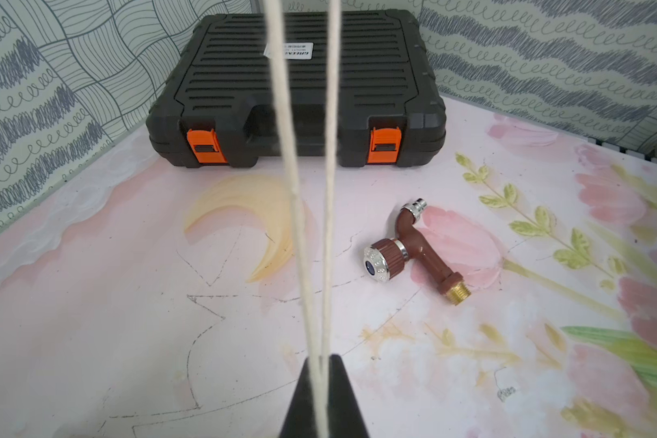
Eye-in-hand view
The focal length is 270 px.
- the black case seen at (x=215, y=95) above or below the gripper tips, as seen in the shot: Above.
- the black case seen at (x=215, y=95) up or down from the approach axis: Up.
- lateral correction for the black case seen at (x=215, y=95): Left: 13.5 cm.
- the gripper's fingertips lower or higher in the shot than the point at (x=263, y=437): Higher.
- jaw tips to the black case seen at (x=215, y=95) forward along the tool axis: 31.0 cm.
